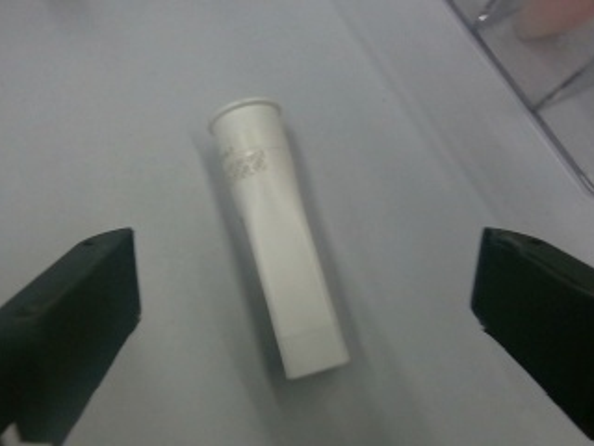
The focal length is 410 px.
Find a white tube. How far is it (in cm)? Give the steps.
Position in the image: (281, 251)
Opposite edges: (239, 101), (316, 372)
Size in pixels = sqrt((316 - 239)^2 + (372 - 101)^2) = 282 px
Actual size: about 9.3 cm
Depth = focal length * actual size / size in pixels = 410 * 9.3 / 282 = 13.5 cm
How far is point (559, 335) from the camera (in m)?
0.069
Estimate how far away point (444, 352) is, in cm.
13.8
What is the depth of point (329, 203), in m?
0.152
